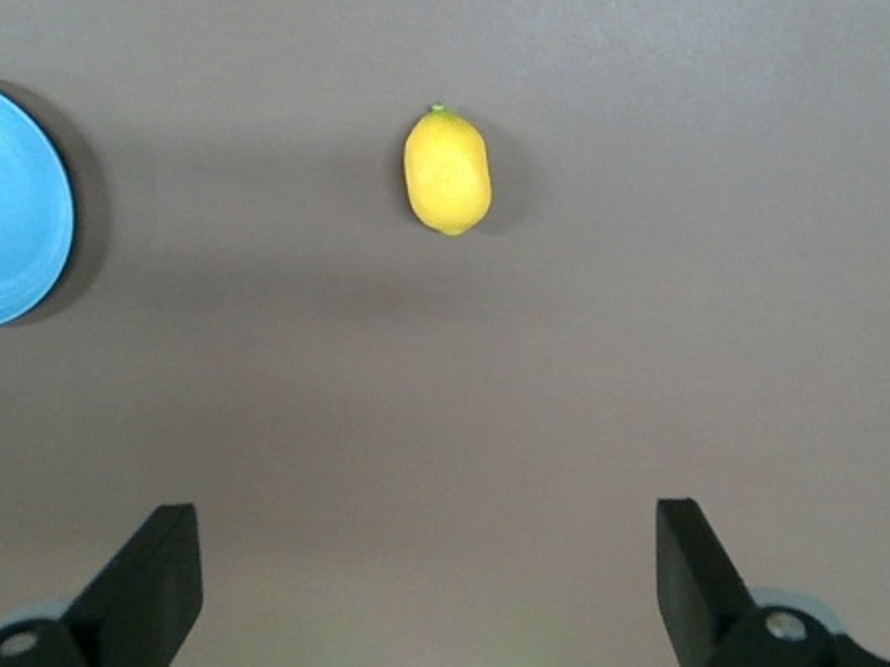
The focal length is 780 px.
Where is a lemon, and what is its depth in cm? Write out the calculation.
Pixel: (447, 165)
Opposite edges: (437, 105), (455, 234)
Apparent size = √((455 − 437)² + (234 − 105)²) = 130 px
True size ≈ 9.4 cm
Depth = focal length × true size ÷ apparent size = 780 × 9.4 ÷ 130 = 56.4 cm
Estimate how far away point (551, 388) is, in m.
0.627
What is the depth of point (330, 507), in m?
0.656
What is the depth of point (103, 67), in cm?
58.2
